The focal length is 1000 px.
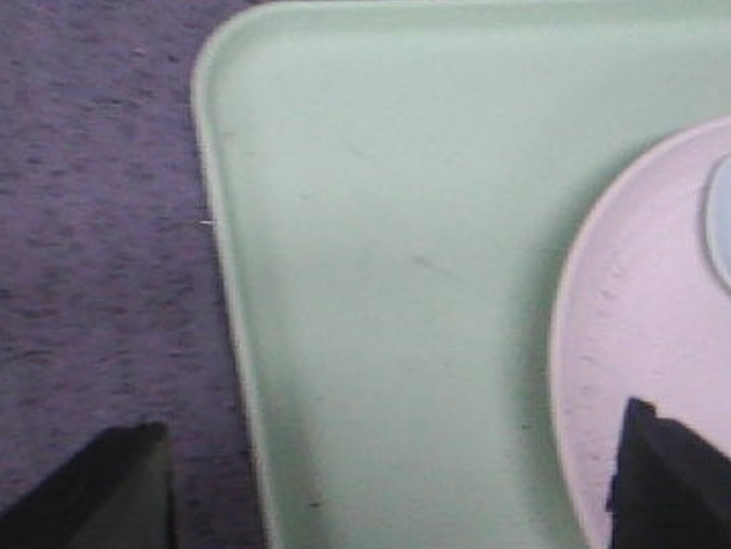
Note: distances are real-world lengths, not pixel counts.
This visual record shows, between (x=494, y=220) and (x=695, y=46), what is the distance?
0.364 feet

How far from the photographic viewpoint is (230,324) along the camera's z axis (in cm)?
28.7

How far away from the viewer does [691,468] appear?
10.1cm

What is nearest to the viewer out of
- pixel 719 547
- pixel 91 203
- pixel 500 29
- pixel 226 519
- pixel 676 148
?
pixel 719 547

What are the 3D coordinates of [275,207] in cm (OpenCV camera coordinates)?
(-2.7, -2.0, 30.1)

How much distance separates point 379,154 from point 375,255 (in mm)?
35

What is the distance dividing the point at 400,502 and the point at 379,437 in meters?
0.019

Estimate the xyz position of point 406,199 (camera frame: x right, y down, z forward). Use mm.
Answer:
(13, -23, 312)

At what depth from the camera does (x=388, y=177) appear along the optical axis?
0.313m

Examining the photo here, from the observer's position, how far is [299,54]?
0.321 m

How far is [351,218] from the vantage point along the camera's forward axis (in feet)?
1.002

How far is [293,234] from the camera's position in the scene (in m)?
0.300

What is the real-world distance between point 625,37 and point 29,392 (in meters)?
0.230

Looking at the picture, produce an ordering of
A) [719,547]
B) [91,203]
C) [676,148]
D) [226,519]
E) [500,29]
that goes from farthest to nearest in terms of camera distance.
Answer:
[500,29] > [676,148] > [91,203] > [226,519] > [719,547]

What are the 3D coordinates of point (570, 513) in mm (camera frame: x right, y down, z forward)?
(58, 67, 284)

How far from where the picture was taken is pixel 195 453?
0.271 meters

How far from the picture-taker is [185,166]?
0.993 feet

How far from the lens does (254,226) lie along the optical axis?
0.297 meters

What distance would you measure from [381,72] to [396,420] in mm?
116

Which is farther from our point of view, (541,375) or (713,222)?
(713,222)

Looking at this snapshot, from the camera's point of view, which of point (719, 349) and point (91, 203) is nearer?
point (91, 203)

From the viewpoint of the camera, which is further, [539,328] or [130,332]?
[539,328]

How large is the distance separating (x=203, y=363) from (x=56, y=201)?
0.064 meters
